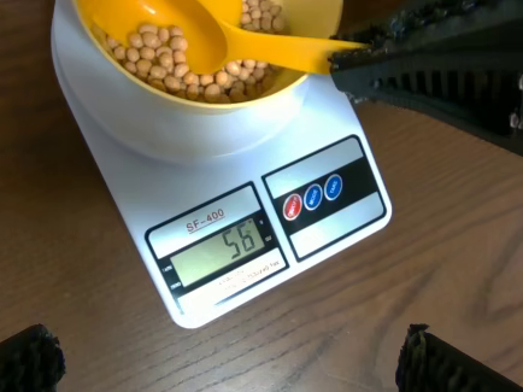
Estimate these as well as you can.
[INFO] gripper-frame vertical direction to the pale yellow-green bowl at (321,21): Up
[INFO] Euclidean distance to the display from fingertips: 5.2 inches
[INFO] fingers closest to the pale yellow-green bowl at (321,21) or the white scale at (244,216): The white scale
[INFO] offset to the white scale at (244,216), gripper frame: 0.2 inches right, then 1.1 inches down, then 5.2 inches forward
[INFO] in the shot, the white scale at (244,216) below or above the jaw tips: Above
